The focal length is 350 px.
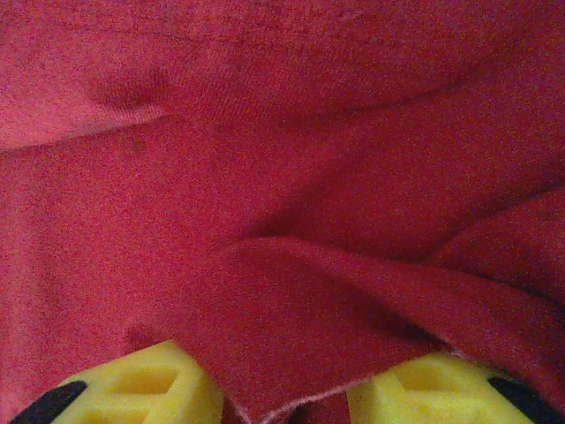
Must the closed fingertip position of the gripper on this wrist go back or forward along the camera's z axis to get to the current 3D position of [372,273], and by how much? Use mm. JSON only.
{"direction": "back", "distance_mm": 19}

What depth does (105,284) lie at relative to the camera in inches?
4.96

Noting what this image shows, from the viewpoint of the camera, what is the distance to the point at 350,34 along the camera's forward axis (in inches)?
2.92

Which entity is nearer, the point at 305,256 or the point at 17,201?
the point at 305,256

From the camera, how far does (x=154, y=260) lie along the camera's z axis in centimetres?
11.5

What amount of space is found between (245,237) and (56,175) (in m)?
0.076

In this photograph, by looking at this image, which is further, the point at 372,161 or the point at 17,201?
the point at 17,201

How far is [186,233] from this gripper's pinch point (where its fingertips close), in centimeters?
4.4

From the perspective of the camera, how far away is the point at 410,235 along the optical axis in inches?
3.27

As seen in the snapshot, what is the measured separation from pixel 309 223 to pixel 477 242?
4.0cm

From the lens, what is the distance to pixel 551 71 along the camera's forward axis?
0.067 m

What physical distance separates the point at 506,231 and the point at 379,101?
0.040 m

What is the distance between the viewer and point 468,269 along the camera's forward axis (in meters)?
0.080

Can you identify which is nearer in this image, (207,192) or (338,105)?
(338,105)

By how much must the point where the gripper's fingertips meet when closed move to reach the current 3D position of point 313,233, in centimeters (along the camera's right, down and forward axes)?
(0.8, -3.0, 0.1)

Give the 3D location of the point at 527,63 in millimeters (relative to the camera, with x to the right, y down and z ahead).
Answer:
(49, -30, 68)

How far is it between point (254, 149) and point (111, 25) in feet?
0.157

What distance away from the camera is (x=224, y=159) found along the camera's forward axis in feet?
0.319

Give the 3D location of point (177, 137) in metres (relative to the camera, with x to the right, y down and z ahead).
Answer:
(-0.030, -0.022, 0.101)

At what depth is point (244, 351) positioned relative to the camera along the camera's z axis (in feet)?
0.221

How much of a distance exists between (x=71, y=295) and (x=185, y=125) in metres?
0.086

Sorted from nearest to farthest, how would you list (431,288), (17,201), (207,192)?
(431,288), (207,192), (17,201)

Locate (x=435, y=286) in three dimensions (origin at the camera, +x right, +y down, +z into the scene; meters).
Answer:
(0.032, 0.015, 0.071)

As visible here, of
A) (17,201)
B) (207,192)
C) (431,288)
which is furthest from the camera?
(17,201)

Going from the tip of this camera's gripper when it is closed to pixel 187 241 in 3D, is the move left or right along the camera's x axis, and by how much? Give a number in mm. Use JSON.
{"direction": "left", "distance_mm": 30}

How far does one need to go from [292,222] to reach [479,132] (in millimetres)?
49

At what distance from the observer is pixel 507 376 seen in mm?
65
